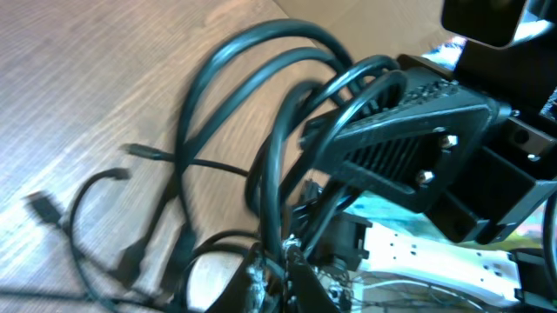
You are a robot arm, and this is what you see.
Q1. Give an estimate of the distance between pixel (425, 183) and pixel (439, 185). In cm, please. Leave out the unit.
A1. 0.9

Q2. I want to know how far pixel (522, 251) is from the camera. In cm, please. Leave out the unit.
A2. 37.9

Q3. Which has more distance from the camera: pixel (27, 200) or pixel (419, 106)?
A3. pixel (27, 200)

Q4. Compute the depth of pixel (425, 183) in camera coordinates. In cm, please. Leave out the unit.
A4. 13.8

